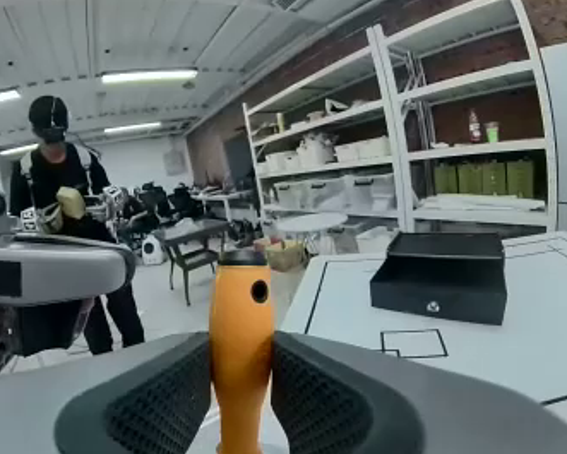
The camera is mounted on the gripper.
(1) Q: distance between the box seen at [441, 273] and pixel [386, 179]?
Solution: That's roughly 5 ft.
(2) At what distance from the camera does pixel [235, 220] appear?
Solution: Estimated at 16 ft.
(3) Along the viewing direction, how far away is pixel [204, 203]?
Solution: Around 19 ft.
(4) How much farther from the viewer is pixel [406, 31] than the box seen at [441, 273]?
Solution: By about 3 ft.
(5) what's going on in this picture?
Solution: a gripper holds an orange handle over a white table with a black box on it, in a workshop with white shelves and a person wearing a headset on the left.
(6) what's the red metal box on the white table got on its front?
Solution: it's black, not red, with a round lock on the front
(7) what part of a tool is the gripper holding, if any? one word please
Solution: handle
